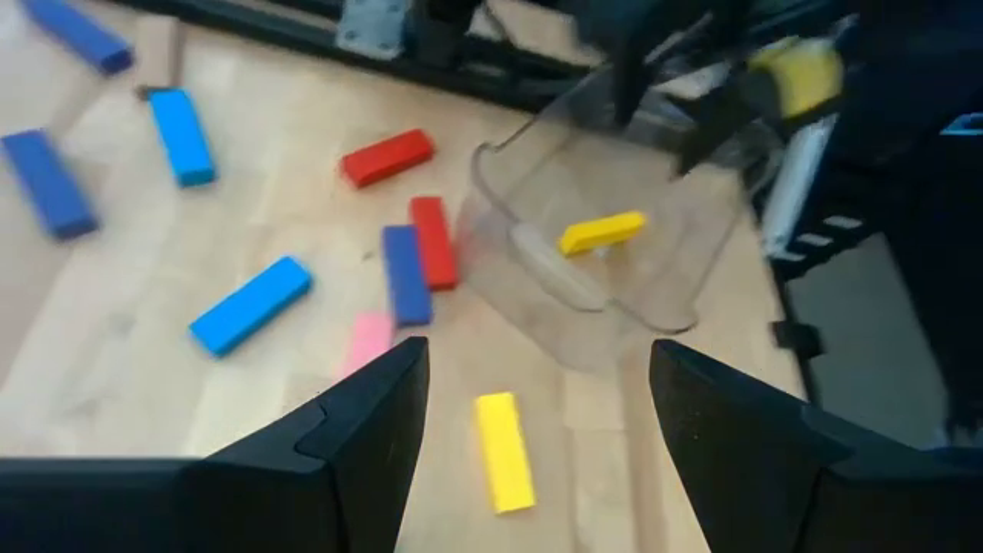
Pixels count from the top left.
Approaching the yellow block near 507,463 to sweep it apart from the blue brick near 178,128: come at it from the right or left, in camera terms? -> Left.
Measuring in pixels up from the bottom edge of the photo, is the blue brick near 178,128 at a lesser height than the yellow block near 507,463? -> No.
If a gradient fades the image to black at its bottom edge, which of the blue brick near 178,128 or the yellow block near 507,463 would be dimmed more? -> The yellow block.
If this image is rotated 90 degrees counterclockwise, would the blue brick near 178,128 end up below or above the gripper? -> Below.
